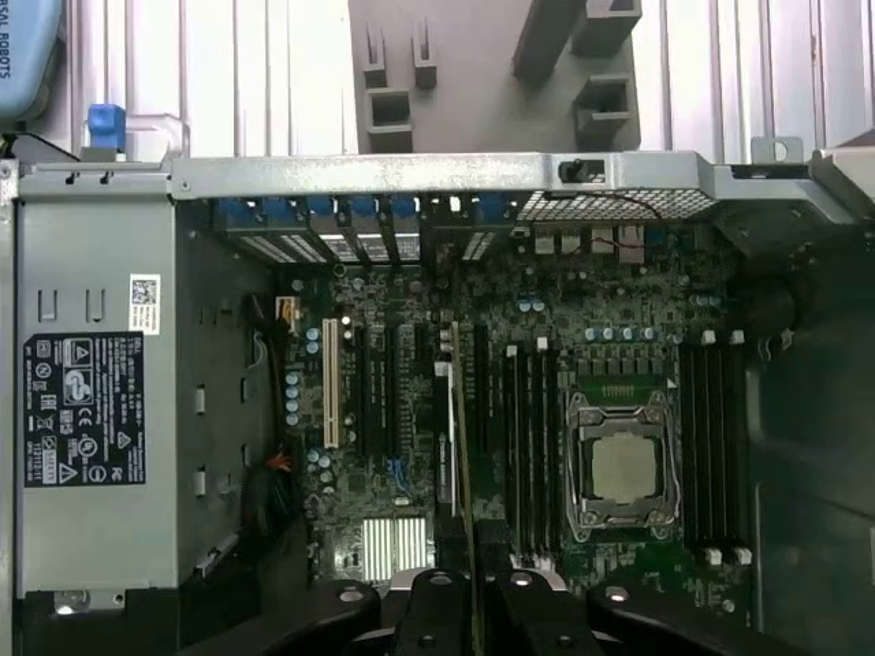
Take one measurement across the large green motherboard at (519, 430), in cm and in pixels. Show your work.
Real size ≈ 31.7 cm
Endpoints: (286, 439), (742, 423)
Apparent size = √((742 - 286)² + (439 - 423)²) = 456 px
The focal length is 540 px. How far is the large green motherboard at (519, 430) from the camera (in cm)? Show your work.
Depth = focal length × real size / apparent size = 540 × 31.7 / 456 = 37.5 cm
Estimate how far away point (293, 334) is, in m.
0.371
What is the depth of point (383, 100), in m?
0.362
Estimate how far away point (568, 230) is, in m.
0.363
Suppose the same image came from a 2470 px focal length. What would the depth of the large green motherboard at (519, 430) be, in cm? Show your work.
Depth = focal length × real size / apparent size = 2470 × 31.7 / 456 = 171.7 cm
